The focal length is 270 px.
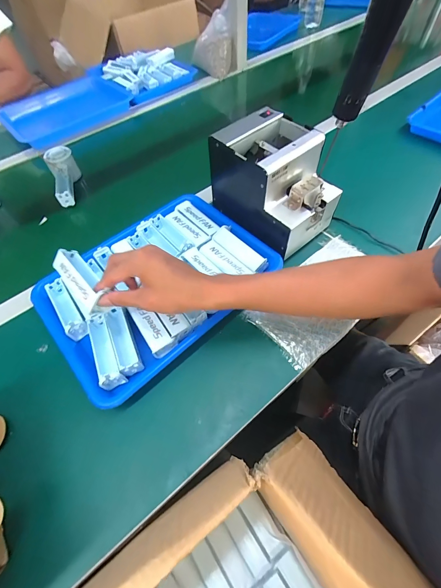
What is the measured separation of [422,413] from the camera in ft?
1.043

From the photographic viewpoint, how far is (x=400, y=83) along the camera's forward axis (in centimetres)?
76.1

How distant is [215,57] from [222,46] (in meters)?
0.037

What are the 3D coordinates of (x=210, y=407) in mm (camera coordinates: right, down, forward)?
(-13, 143, 346)

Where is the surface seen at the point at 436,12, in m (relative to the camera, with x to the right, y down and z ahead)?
(1.016, -1.323, 1.287)

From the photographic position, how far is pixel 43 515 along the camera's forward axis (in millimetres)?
299

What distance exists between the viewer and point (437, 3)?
1.271 meters

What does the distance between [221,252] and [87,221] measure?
13.80 inches

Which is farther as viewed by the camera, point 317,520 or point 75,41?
point 75,41

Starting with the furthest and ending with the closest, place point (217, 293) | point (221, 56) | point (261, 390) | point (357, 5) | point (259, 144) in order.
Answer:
point (357, 5), point (221, 56), point (259, 144), point (261, 390), point (217, 293)

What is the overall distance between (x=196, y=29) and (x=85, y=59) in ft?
2.339

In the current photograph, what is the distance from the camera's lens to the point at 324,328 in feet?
1.281

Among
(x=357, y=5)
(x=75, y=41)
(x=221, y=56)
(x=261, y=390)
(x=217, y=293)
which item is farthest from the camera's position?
(x=75, y=41)

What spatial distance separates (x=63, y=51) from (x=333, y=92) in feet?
3.441

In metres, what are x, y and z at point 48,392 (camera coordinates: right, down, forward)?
(-0.233, 0.134, 0.371)

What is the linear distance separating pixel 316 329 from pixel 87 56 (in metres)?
1.897

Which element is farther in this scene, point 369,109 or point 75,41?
point 75,41

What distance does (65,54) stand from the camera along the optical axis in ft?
3.554

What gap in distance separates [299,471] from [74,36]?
2.021 meters

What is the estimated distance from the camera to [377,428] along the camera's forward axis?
427 millimetres

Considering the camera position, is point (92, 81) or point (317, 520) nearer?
point (317, 520)

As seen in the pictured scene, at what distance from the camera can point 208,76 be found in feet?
2.900

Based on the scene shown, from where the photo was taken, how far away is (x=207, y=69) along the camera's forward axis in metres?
0.903
